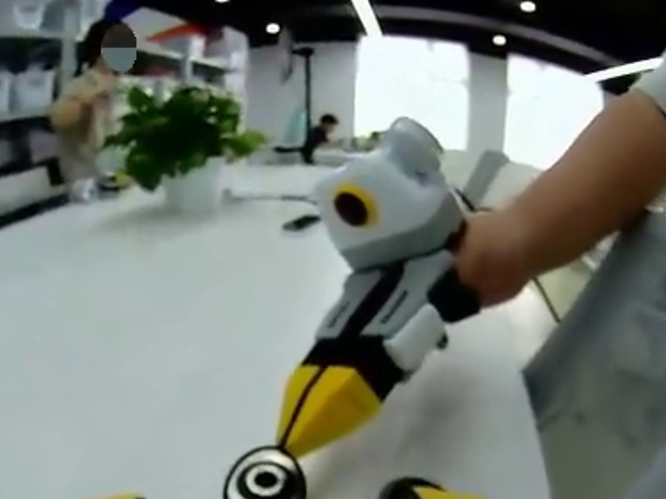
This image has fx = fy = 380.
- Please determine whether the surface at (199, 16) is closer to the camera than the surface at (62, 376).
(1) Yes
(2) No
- (2) No
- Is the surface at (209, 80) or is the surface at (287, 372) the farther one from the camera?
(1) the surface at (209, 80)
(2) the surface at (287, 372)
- (1) the surface at (209, 80)
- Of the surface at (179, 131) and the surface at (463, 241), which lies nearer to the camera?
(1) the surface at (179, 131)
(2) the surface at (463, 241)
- (2) the surface at (463, 241)
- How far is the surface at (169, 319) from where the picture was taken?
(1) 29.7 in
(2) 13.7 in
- (2) 13.7 in
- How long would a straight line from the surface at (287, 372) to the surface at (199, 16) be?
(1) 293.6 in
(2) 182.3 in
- (2) 182.3 in
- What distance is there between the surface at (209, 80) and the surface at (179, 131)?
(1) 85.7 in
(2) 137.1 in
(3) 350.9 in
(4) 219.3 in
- (2) 137.1 in
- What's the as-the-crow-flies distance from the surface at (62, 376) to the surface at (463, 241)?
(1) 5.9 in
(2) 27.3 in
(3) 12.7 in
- (3) 12.7 in
